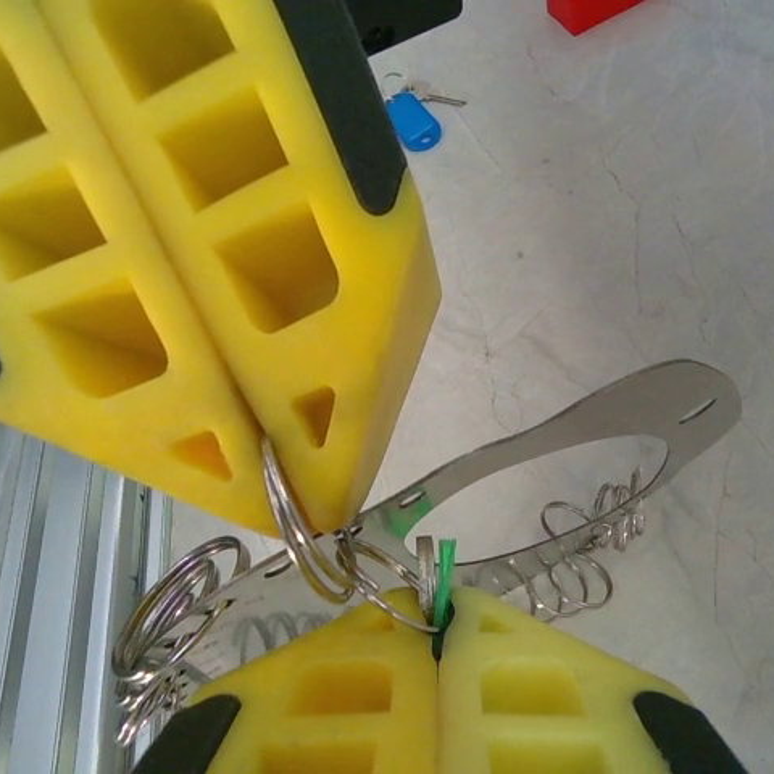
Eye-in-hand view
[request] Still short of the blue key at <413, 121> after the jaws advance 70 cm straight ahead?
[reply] No
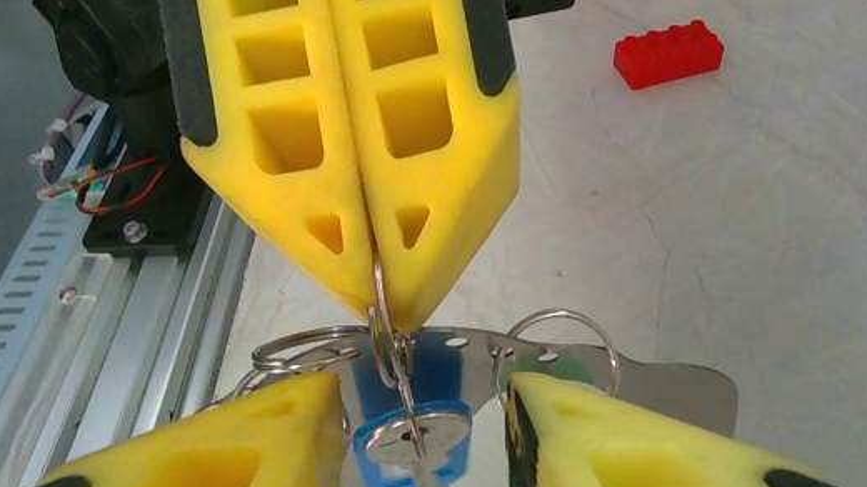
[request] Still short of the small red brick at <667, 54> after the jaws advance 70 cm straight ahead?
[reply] No
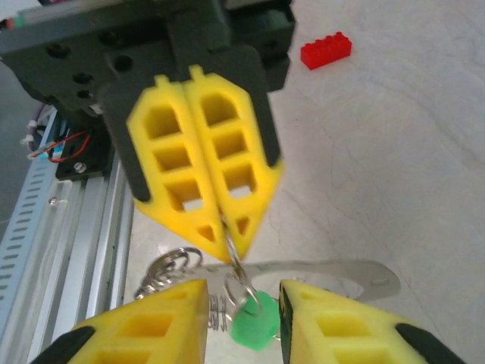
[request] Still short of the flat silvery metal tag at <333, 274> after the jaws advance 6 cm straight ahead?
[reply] Yes
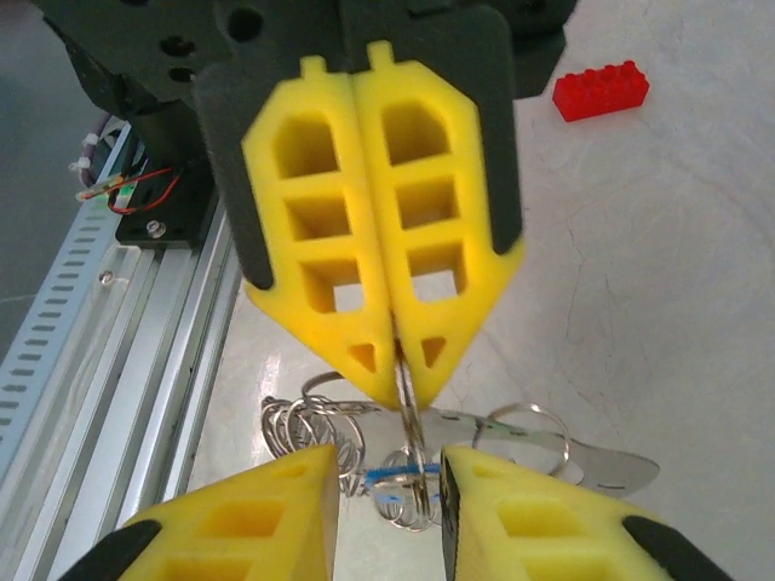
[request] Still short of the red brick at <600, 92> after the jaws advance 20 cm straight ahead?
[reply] Yes
